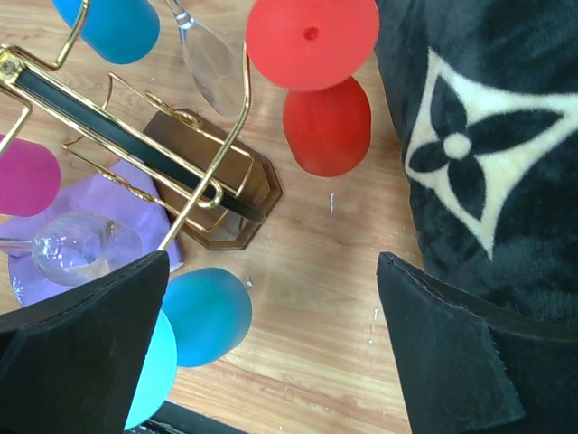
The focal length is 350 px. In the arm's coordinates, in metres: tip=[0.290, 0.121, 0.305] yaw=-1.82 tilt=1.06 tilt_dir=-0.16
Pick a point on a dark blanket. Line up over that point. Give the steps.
Dark blanket: pixel (480, 72)
Spot straight below the gripper: (317, 275)
Gap right in the picture ≈ 0.121 m
Gap up in the picture ≈ 0.124 m
Picture right, in the arm's axes = (cos(yaw), sin(yaw)) = (cos(-1.82), sin(-1.82)) = (-0.247, -0.969)
Picture up, in the arm's axes = (-sin(yaw), cos(yaw)) = (0.969, -0.247)
Move = gap right × picture right + gap up × picture up = 0.121 × (-0.247, -0.969) + 0.124 × (0.969, -0.247) = (0.090, -0.148) m
Goal = tip + move = (0.290, 0.121) + (0.090, -0.148) = (0.380, -0.027) m
Length of the move = √(0.090² + (-0.148)²) = 0.173 m
Lined up to begin with (within 0.02 m)? 0.173 ≥ 0.02, so no
